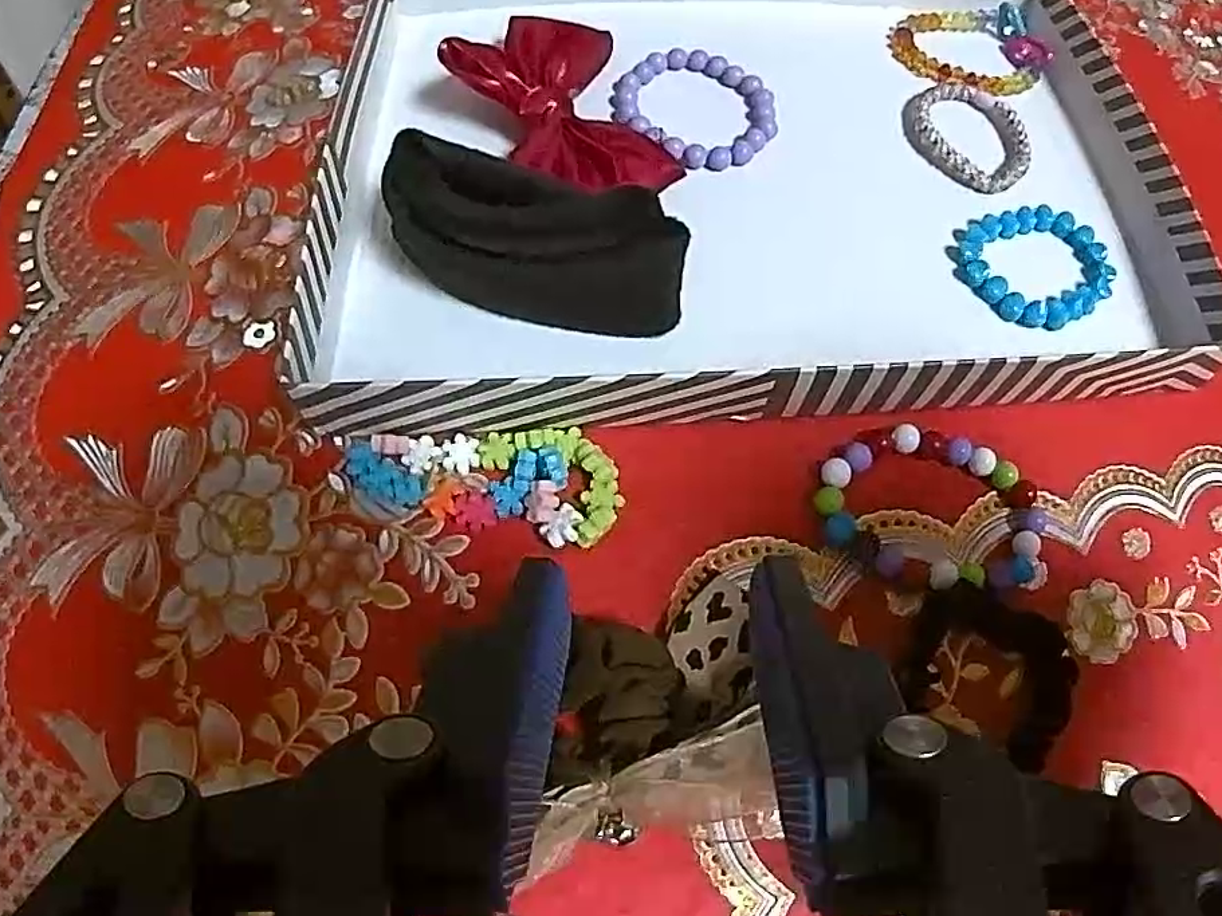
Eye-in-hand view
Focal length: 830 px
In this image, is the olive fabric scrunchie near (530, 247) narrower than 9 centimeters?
Yes.
